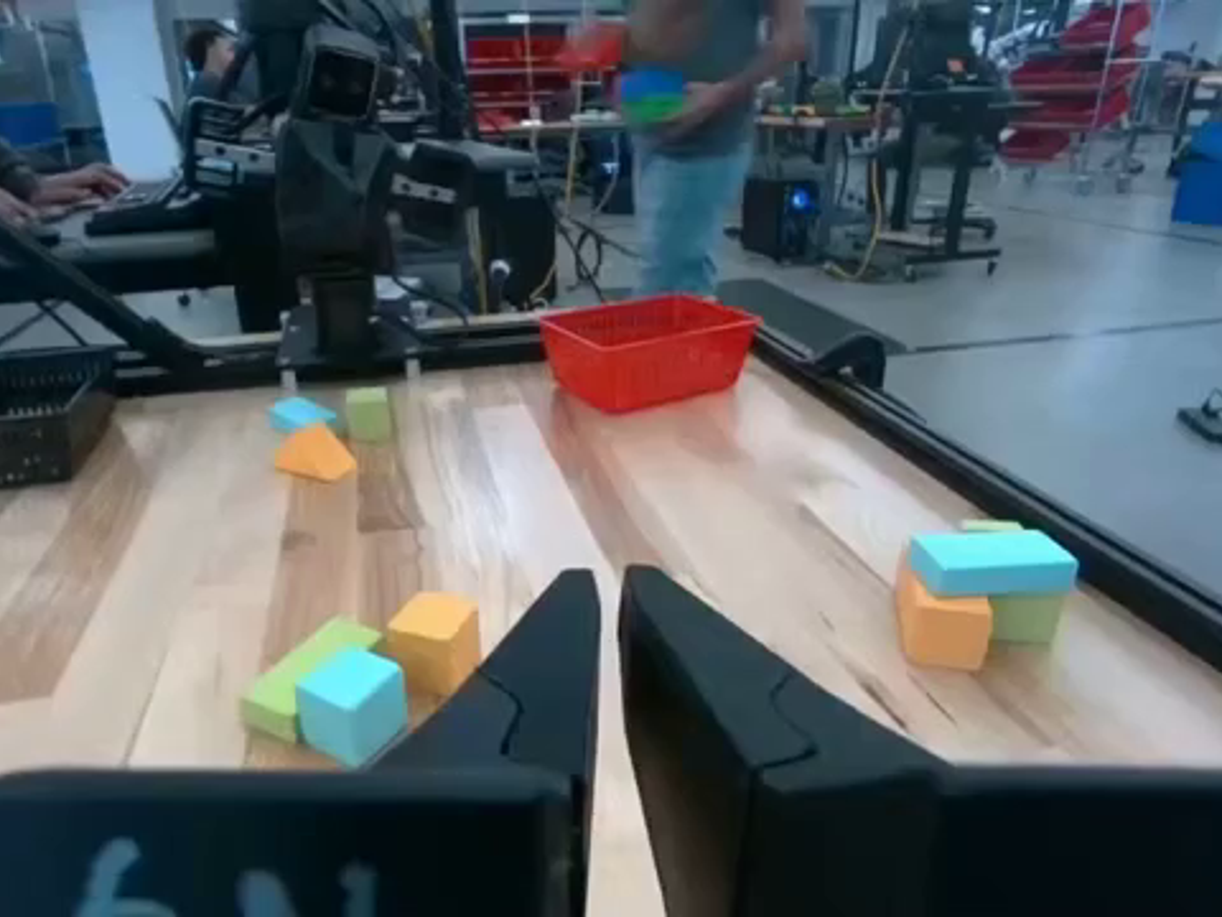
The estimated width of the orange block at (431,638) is 4.0 cm.
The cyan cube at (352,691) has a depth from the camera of 31.1 cm.
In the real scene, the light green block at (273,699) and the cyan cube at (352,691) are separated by 4.0 cm, point to point.
